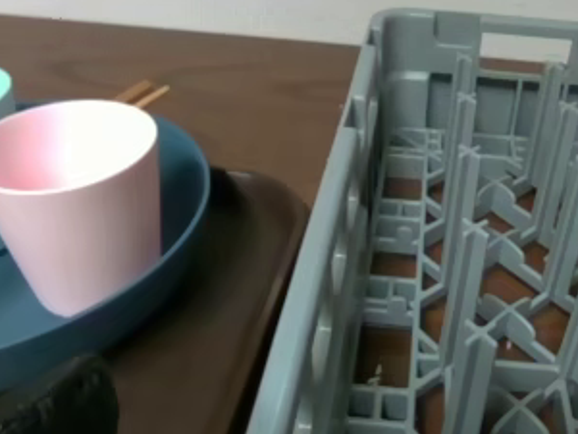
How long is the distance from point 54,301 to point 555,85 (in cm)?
30.1

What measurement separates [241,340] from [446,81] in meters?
0.21

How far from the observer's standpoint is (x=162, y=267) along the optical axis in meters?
0.29

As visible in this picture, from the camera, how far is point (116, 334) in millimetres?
291

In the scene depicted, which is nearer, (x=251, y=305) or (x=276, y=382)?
(x=276, y=382)

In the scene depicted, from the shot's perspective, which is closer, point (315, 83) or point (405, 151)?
point (405, 151)

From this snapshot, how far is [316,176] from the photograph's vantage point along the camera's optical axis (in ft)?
1.38

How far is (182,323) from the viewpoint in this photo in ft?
1.05

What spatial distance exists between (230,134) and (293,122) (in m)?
0.05

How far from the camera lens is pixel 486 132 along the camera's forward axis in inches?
16.13

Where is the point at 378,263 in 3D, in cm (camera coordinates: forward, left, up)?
(34.3, -5.0, -2.5)

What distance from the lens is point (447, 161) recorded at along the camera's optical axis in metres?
0.37

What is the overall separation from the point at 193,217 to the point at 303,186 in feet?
0.33

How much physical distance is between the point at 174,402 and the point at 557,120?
0.820ft

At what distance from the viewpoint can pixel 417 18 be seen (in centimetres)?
38.1

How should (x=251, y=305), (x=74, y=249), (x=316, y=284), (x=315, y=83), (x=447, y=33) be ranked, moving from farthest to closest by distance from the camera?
(x=315, y=83), (x=447, y=33), (x=251, y=305), (x=74, y=249), (x=316, y=284)

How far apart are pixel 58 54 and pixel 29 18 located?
10.6 centimetres

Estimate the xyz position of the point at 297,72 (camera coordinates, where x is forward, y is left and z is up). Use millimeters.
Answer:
(551, -9, 127)

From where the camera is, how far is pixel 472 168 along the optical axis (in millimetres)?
281

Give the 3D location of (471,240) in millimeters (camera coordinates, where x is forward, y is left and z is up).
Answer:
(224, -67, -9)

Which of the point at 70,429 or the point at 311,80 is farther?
the point at 311,80

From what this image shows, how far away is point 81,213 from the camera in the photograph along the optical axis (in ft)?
0.88

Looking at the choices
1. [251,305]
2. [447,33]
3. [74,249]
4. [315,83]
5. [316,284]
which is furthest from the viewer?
[315,83]
